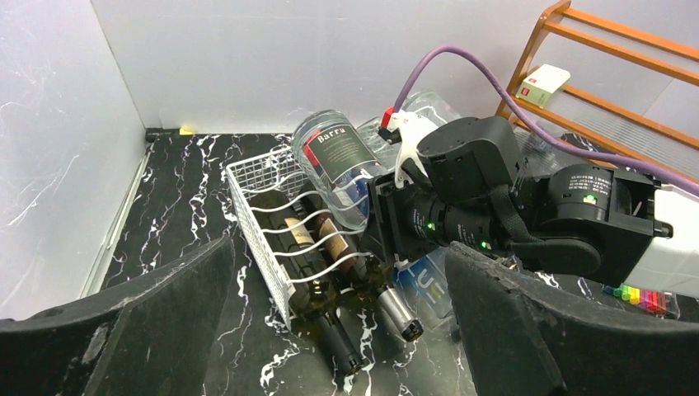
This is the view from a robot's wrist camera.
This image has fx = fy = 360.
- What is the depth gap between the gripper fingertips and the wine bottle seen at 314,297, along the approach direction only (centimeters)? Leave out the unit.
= 11.9
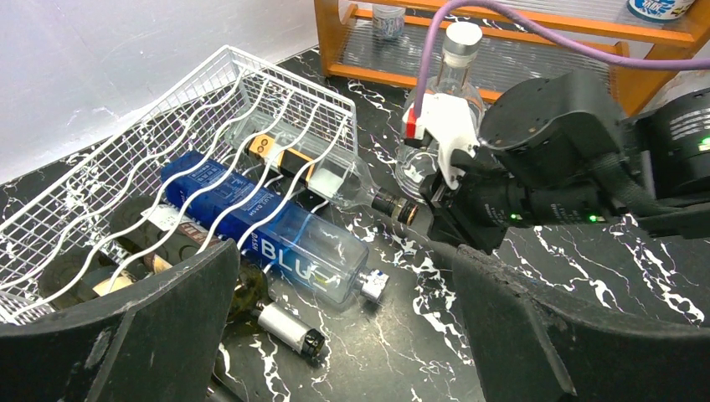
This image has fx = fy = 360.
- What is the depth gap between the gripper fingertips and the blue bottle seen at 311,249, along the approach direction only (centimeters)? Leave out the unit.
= 13.8
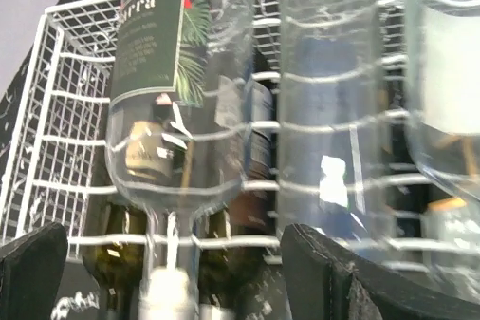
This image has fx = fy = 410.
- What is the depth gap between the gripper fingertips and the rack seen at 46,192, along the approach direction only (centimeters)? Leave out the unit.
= 13.4
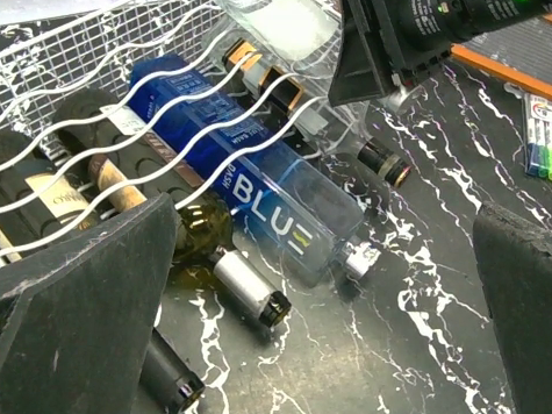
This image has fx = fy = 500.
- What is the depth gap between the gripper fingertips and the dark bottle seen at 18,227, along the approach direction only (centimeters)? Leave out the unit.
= 12.5
